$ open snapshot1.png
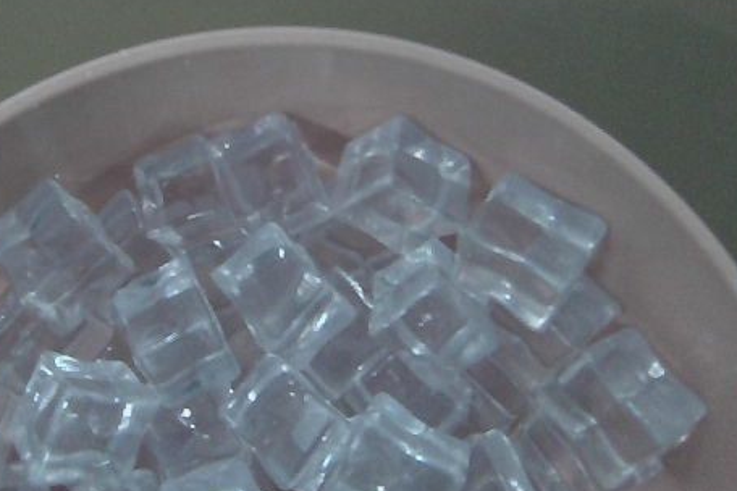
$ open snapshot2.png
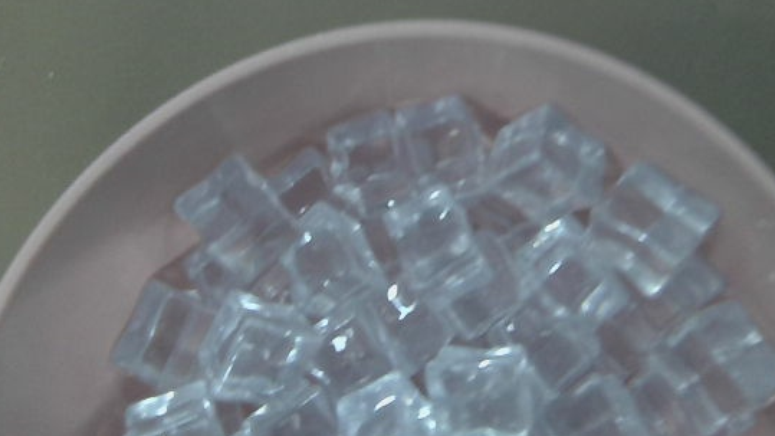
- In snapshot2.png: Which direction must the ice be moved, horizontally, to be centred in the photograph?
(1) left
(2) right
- 1
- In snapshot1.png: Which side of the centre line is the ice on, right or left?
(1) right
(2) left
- 1
